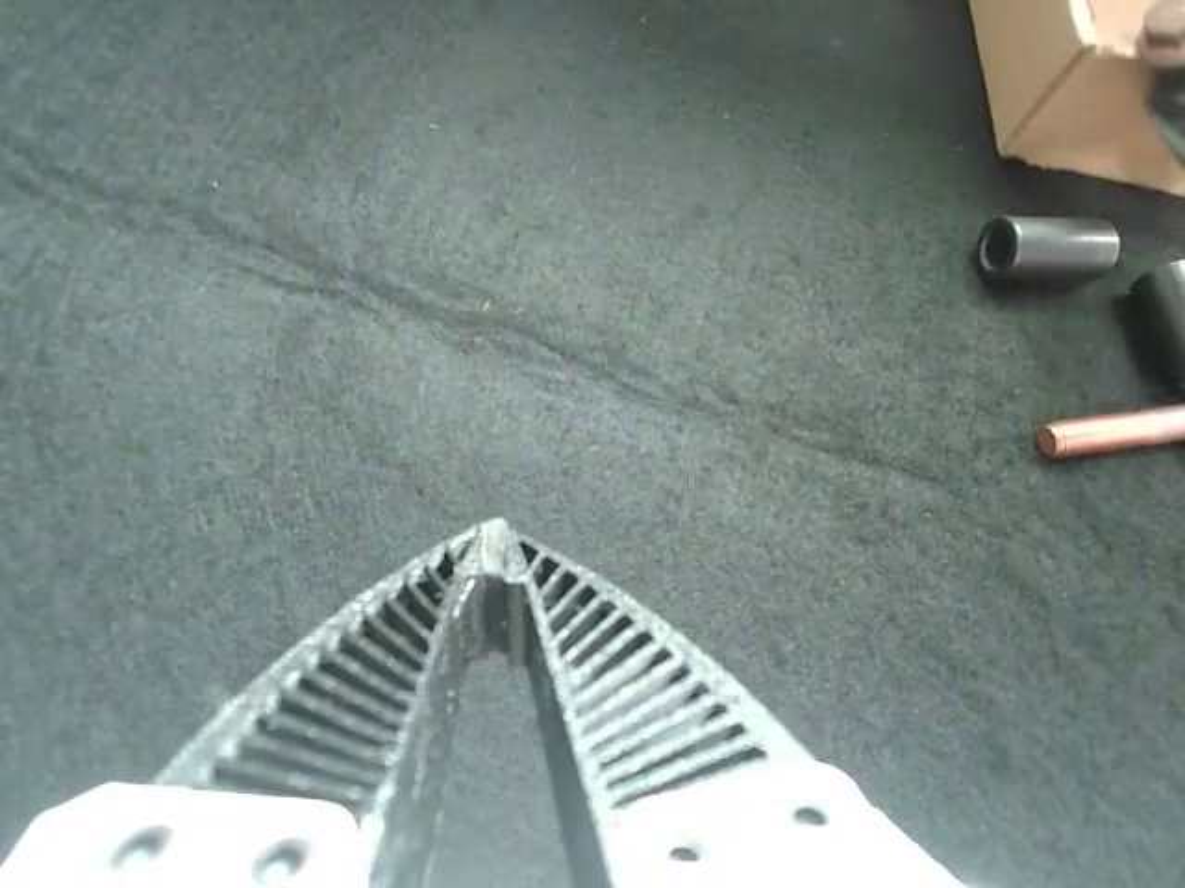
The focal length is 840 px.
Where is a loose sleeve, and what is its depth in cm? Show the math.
Location: (1050, 246)
Opposite edges: (1048, 217), (1048, 283)
Apparent size = 283 - 217 = 66 px
True size ~ 1.8 cm
Depth = focal length * true size / apparent size = 840 * 1.8 / 66 = 22.9 cm
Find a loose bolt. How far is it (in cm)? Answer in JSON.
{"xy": [1111, 435], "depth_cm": 20.9}
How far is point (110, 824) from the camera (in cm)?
7.3
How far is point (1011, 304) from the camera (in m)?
0.23
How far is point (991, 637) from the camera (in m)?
0.19
